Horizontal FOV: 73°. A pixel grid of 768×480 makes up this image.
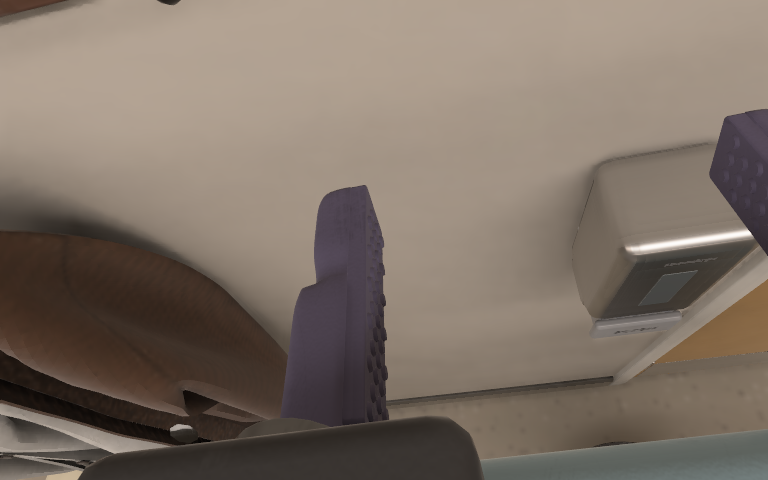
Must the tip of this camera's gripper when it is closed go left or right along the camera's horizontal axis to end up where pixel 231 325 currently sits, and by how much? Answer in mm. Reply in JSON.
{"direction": "left", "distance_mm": 190}

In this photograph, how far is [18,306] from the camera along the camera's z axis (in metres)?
0.37

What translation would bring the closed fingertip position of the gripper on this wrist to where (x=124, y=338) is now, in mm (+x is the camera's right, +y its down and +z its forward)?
(-225, 93, 332)

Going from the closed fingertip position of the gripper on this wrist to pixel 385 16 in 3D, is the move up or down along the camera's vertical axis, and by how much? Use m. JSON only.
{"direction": "up", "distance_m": 0.117}

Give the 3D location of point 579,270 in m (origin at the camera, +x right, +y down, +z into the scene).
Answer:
(0.209, 0.033, 0.554)

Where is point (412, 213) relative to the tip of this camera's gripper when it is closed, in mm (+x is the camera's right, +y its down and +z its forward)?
(29, -19, 383)

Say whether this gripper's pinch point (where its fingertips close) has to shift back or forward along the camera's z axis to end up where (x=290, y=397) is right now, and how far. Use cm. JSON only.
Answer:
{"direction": "back", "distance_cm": 3.9}

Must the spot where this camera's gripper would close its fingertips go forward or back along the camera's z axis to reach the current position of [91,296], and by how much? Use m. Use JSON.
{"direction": "forward", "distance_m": 0.335}

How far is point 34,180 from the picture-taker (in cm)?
40.4

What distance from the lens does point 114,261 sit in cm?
46.3

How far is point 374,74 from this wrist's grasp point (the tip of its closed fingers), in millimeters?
231

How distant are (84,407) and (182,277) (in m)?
0.15

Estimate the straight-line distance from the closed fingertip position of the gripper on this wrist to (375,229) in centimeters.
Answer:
0.6

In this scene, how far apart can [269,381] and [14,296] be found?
364 millimetres

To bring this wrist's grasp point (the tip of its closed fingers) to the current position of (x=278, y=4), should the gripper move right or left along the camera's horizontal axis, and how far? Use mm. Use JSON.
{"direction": "left", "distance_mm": 55}

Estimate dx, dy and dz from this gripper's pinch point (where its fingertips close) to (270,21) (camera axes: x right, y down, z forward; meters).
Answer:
(-0.061, -0.113, 0.166)

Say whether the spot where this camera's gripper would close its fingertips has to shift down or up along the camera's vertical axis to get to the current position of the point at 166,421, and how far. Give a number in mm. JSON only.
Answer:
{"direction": "down", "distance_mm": 221}

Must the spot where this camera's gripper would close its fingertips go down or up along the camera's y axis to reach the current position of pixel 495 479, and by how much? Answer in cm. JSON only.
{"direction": "down", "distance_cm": 3.2}

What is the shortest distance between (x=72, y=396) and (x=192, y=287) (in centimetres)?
14.9

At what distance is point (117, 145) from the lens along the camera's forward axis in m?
0.37
